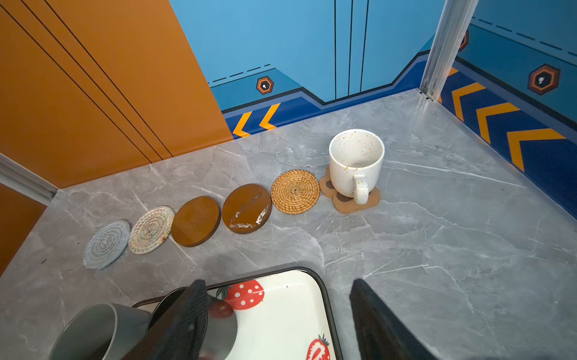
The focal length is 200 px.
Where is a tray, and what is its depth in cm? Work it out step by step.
Position in the image: (285, 318)
Edge pixels: (237, 331), (331, 309)
Size in the image = √((331 - 237)² + (331 - 309)²) = 97 px
Real size ≈ 14.5 cm
Distance = focal length × real size / size in the image = 200 × 14.5 / 97 = 29.9 cm
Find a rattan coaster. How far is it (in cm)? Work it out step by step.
Position in the image: (295, 191)
Edge pixels: (273, 203), (317, 181)
Size in the image = √((317 - 273)² + (203 - 181)²) = 49 px
Real size ≈ 10.5 cm
Distance = focal length × real size / size in the image = 200 × 10.5 / 49 = 42.9 cm
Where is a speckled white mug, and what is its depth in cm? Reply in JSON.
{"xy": [355, 148], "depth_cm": 39.5}
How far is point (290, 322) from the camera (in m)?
0.300
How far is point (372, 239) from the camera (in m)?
0.350
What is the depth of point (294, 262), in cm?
35.4
